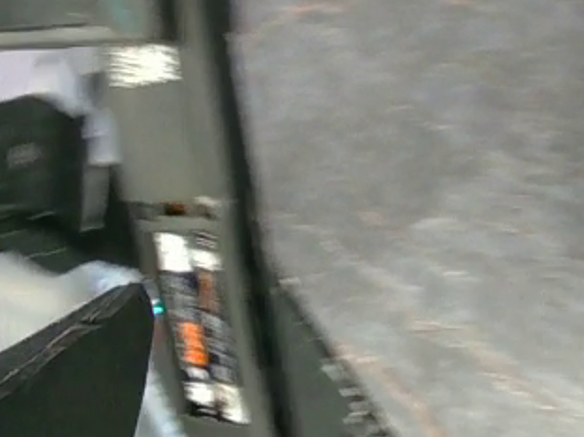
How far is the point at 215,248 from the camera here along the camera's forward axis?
0.184m

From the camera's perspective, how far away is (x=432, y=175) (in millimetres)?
408

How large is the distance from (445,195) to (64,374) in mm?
308

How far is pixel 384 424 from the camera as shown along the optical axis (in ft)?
1.289

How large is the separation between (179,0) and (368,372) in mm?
273

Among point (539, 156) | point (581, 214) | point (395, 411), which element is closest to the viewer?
point (581, 214)

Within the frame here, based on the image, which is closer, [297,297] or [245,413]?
[245,413]

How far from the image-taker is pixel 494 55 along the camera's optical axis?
1.301 ft

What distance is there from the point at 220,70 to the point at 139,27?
0.73 inches

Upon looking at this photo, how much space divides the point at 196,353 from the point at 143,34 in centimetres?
7.5

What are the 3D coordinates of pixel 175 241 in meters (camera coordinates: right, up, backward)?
(-0.026, -0.005, -0.191)

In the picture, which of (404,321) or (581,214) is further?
(404,321)

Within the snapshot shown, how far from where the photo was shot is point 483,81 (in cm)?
39.8

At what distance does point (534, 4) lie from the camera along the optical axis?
0.385 metres

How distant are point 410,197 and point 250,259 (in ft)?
0.796

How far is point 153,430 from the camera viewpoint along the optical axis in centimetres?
52.1

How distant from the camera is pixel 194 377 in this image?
0.199 meters

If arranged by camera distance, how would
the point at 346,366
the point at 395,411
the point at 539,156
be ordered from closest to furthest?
the point at 539,156
the point at 395,411
the point at 346,366

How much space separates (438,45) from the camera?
426mm

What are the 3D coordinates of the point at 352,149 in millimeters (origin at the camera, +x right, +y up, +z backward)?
(35, 39, -456)

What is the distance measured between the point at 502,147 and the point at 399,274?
8.3cm

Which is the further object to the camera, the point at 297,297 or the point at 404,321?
the point at 297,297

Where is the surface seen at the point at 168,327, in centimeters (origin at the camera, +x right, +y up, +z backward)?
(-2.9, -2.6, -20.1)
